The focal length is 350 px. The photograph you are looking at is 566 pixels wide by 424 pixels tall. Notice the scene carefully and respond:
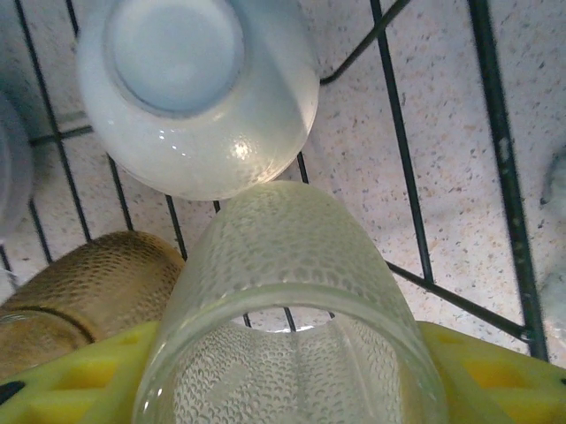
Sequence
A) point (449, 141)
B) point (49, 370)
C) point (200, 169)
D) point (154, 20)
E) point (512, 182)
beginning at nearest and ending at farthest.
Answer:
1. point (49, 370)
2. point (512, 182)
3. point (154, 20)
4. point (200, 169)
5. point (449, 141)

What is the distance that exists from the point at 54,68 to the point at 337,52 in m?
0.172

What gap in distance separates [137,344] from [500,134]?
0.108m

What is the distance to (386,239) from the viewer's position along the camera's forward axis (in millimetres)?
220

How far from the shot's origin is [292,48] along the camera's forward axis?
0.140 metres

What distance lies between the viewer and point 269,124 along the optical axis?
14.0cm

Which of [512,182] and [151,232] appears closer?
[512,182]

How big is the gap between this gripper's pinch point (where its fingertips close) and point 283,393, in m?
0.032

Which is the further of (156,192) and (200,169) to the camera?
(156,192)

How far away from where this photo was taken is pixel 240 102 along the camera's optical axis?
0.128 metres

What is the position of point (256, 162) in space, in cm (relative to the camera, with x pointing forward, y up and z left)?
(14.8, 2.2, 1.2)

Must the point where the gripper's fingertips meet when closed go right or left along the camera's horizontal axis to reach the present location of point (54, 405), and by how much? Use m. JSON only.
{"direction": "left", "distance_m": 0.039}

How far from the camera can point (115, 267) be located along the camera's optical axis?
14.9cm

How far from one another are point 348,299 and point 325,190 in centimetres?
15.4

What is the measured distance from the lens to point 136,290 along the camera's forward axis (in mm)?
147

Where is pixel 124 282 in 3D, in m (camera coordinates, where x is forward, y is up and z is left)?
(0.145, -0.028, 0.067)

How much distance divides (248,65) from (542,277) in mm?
225

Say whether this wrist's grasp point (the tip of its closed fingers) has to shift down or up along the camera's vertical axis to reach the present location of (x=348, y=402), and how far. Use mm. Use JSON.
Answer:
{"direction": "down", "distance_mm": 25}

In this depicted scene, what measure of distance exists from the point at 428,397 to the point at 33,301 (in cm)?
12.9

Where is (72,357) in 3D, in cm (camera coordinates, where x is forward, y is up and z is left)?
(7.0, -2.9, 4.4)

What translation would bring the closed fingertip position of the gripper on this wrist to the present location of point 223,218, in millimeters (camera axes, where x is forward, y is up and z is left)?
(13, 34, 20)

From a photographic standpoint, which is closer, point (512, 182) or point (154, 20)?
point (512, 182)

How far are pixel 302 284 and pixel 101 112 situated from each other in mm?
113

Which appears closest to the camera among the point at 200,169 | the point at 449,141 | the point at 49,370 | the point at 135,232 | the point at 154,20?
the point at 49,370

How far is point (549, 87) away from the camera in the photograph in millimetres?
210

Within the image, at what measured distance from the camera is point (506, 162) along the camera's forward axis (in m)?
0.096

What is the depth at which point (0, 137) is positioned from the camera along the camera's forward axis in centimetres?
16.9
